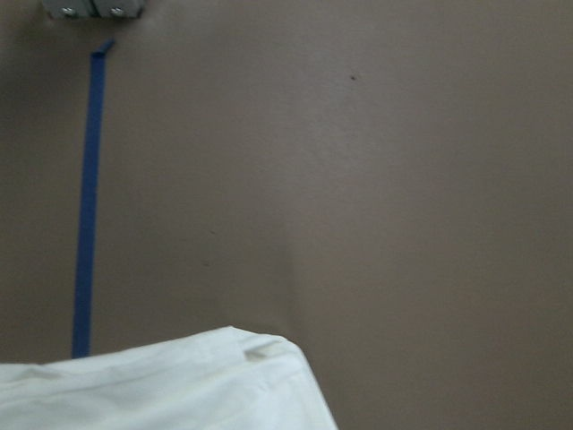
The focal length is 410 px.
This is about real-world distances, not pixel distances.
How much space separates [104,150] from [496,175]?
10.98 inches

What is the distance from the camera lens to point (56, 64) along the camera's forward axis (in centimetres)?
29.4

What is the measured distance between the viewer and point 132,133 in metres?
0.284

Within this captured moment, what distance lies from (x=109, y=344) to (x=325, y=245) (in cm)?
14.5

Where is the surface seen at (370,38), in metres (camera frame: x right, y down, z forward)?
(0.066, -0.140, 0.330)

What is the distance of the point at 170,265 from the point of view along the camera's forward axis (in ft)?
0.858

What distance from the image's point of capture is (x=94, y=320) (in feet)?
0.811

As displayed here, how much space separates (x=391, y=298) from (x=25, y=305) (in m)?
0.225

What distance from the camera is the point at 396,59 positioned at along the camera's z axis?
1.070 feet

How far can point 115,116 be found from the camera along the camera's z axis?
0.941 feet

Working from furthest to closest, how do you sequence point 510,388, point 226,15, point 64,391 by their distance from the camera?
1. point 226,15
2. point 510,388
3. point 64,391

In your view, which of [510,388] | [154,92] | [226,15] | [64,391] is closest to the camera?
[64,391]

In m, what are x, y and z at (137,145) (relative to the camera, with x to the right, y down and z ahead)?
(-0.102, -0.046, 0.282)

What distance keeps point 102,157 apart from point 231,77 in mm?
107

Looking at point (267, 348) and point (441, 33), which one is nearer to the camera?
point (267, 348)

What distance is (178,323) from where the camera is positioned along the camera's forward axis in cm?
25.2

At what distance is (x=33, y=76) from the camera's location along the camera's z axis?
11.37 inches

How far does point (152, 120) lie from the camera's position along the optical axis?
0.947 feet

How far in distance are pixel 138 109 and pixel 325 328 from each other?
0.643 ft

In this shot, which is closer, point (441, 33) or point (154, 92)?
point (154, 92)

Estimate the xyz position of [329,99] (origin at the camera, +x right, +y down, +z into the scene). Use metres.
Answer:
(0.032, -0.085, 0.309)

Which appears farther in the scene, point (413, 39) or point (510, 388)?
point (413, 39)

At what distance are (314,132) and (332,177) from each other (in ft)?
0.122
